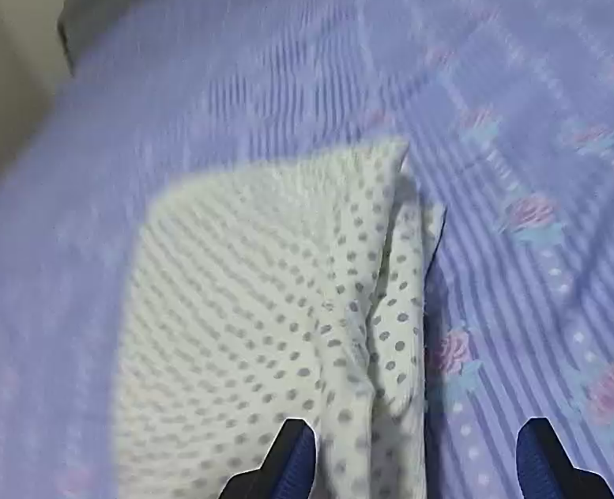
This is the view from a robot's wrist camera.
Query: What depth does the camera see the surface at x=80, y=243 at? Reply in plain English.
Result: The z-distance from the camera to the surface at x=80, y=243 is 38.7 centimeters.
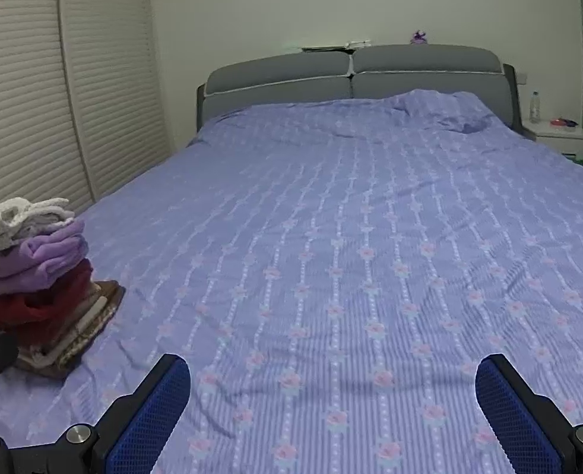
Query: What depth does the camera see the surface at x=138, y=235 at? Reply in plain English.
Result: The z-distance from the camera to the surface at x=138, y=235 is 84.2 centimeters.
